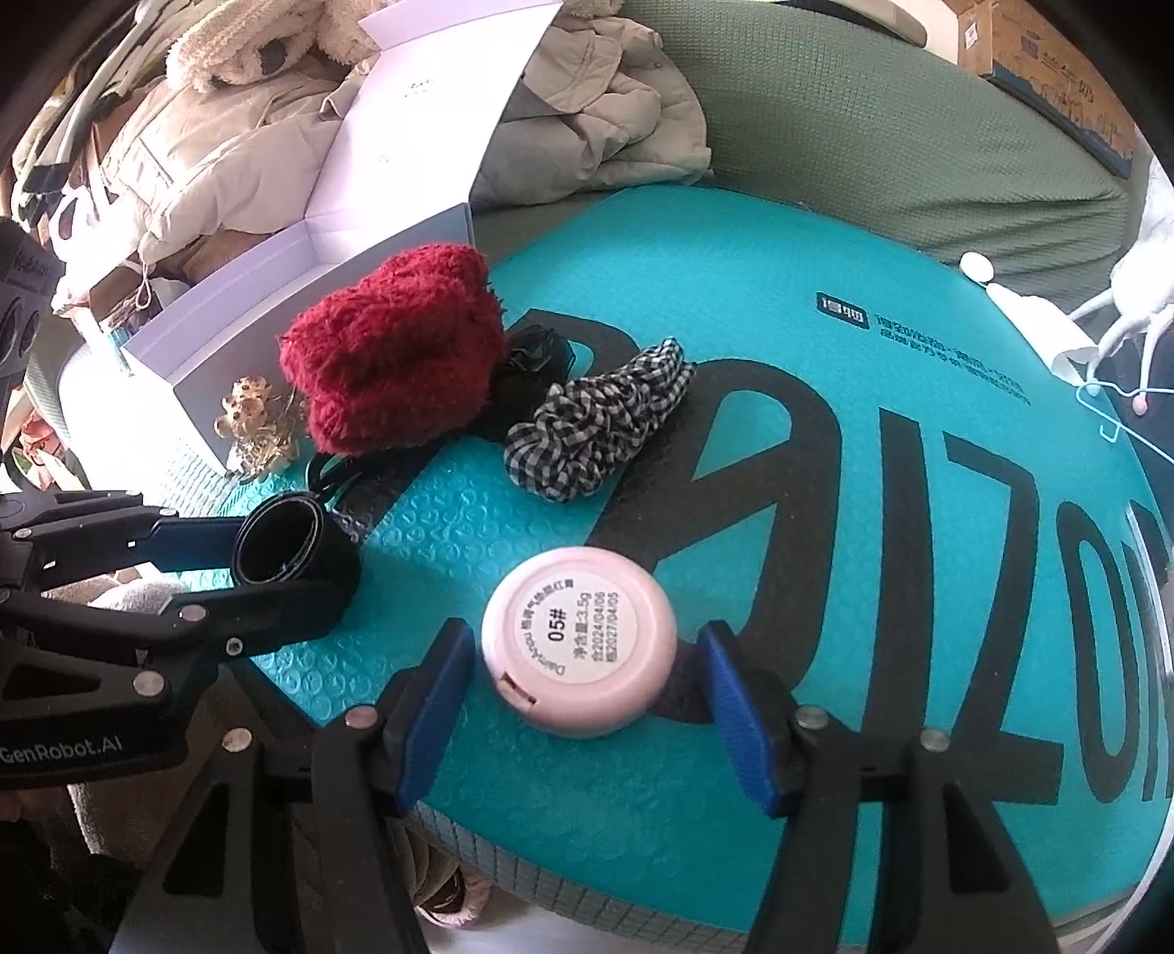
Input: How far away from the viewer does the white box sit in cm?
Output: about 25.7 cm
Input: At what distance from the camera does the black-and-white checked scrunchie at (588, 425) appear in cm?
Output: about 14.3 cm
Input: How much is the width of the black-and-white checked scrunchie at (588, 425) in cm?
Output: about 3.4 cm
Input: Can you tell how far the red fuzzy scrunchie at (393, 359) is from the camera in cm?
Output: about 9.9 cm
